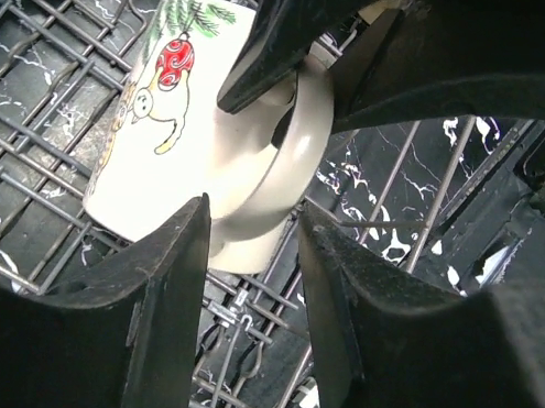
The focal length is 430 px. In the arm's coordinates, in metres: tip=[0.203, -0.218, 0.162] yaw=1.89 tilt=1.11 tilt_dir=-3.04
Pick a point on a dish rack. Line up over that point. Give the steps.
Dish rack: at (14, 107)
Going straight down, the gripper lands at: (251, 209)
Gap right in the image ≈ -0.093 m
Gap up in the image ≈ 0.066 m
Image right, in the arm's axes = (cos(yaw), sin(yaw)) = (cos(1.89), sin(1.89)) = (-0.314, 0.949)
Image up, in the arm's axes = (-sin(yaw), cos(yaw)) = (-0.949, -0.314)
Move = gap right · image right + gap up · image up = -0.093 · (-0.314, 0.949) + 0.066 · (-0.949, -0.314) = (-0.033, -0.109) m
Goal = tip + move = (0.203, -0.218) + (-0.033, -0.109) = (0.170, -0.327) m
Length of the move = √((-0.033)² + (-0.109)²) = 0.114 m
Already lined up (within 0.02 m)? 0.114 ≥ 0.02, so no
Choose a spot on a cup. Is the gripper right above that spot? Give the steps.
Cup: at (175, 149)
Going straight down, the gripper lands at: (251, 209)
Gap right in the image ≈ -0.020 m
Gap up in the image ≈ 0.026 m
Image right, in the arm's axes = (cos(yaw), sin(yaw)) = (cos(1.89), sin(1.89)) = (-0.314, 0.949)
Image up, in the arm's axes = (-sin(yaw), cos(yaw)) = (-0.949, -0.314)
Move = gap right · image right + gap up · image up = -0.020 · (-0.314, 0.949) + 0.026 · (-0.949, -0.314) = (-0.018, -0.027) m
Goal = tip + move = (0.203, -0.218) + (-0.018, -0.027) = (0.185, -0.245) m
Length of the move = √((-0.018)² + (-0.027)²) = 0.032 m
Lined up (within 0.02 m)? 0.032 ≥ 0.02, so no
